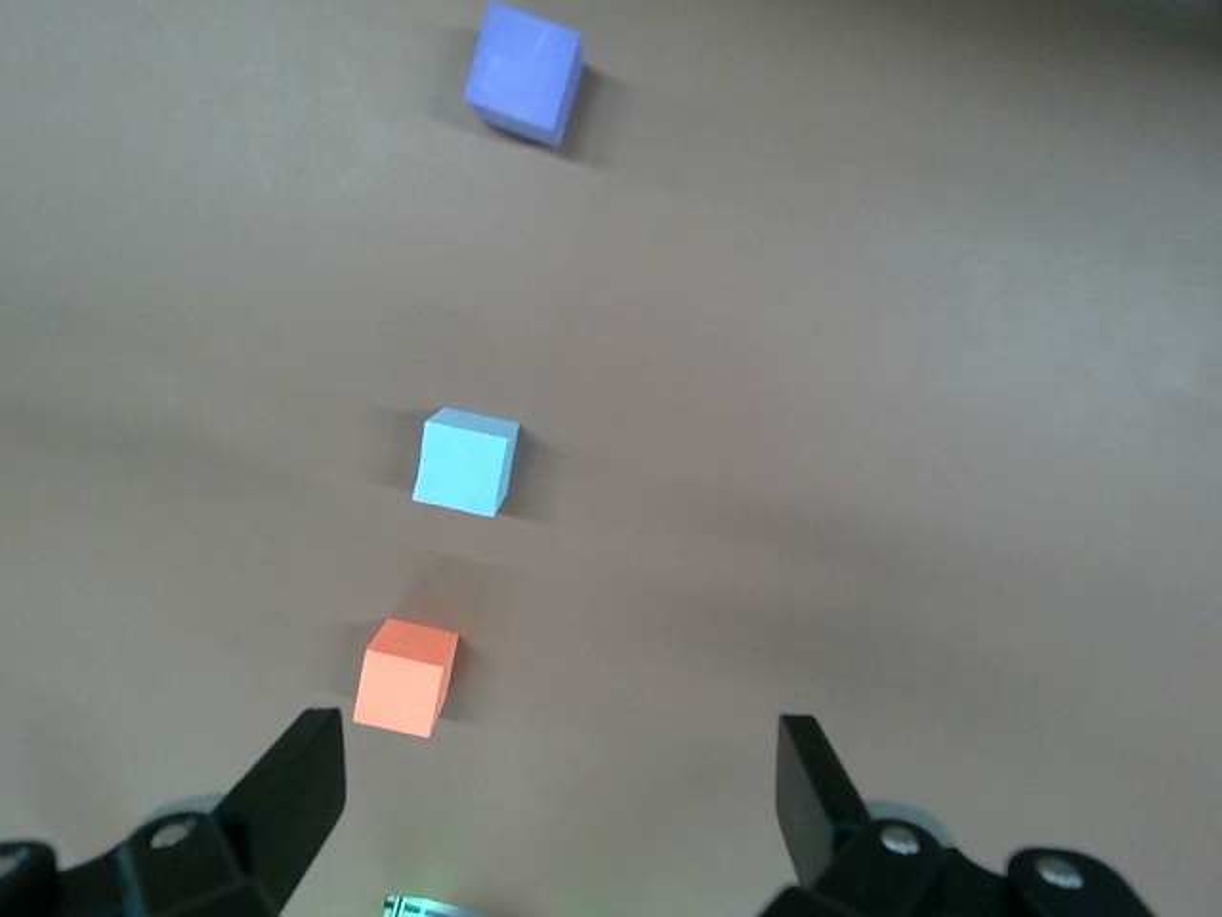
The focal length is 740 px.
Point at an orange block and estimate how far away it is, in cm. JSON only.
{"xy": [409, 658], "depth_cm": 56.7}
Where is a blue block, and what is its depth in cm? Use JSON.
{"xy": [468, 447], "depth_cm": 51.7}
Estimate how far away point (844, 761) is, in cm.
64.4
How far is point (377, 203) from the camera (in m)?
0.54
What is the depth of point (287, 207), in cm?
53.6
